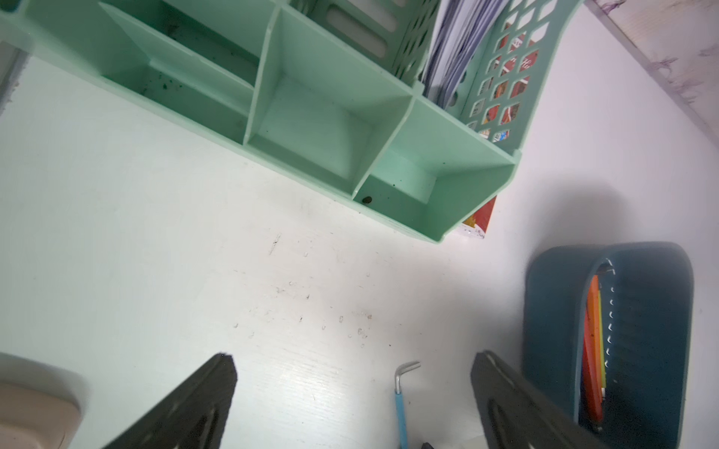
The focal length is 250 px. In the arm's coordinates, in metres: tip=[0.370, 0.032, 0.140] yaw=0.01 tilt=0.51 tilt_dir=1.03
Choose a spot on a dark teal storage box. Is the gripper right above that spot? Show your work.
Dark teal storage box: at (646, 311)
Where the gripper would land: (313, 276)
Gap right in the picture: about 0.375 m
Gap up in the picture: about -0.057 m
Picture right, in the arm's axes = (cos(yaw), sin(yaw)) = (cos(0.01), sin(0.01)) = (1.000, 0.010)
Picture up, in the arm's axes = (-sin(yaw), cos(yaw)) = (-0.010, 1.000)
Move = gap right * picture right + gap up * picture up = 0.375 * (1.000, 0.010) + (-0.057) * (-0.010, 1.000) = (0.376, -0.053) m
New position = tip + move = (0.370, 0.032) + (0.376, -0.053) = (0.746, -0.021) m
Length of the move = sqrt(0.376^2 + (-0.053)^2) = 0.380 m
Lined up (within 0.02 m)? 0.380 >= 0.02, so no
